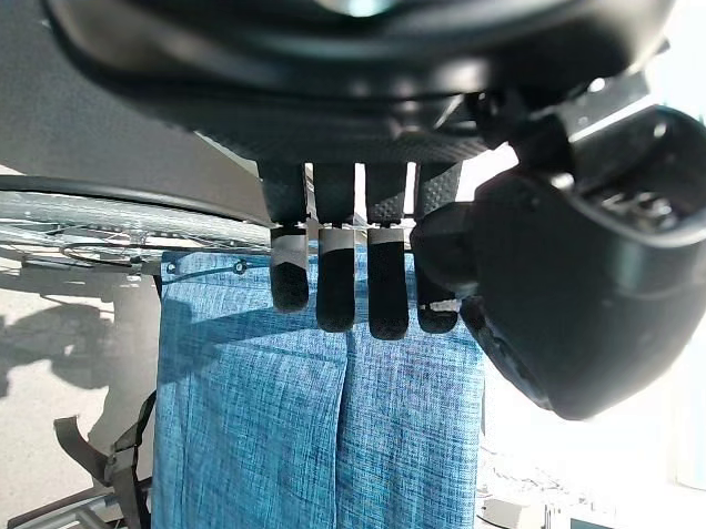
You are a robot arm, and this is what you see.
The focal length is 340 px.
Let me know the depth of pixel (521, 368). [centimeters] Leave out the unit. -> 6.9
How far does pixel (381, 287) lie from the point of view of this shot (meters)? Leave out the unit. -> 0.128
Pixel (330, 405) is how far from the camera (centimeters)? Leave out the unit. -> 29.1
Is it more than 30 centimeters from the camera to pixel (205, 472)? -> Yes.
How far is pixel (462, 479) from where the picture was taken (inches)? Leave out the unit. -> 9.0
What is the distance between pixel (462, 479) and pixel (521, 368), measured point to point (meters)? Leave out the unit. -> 0.211
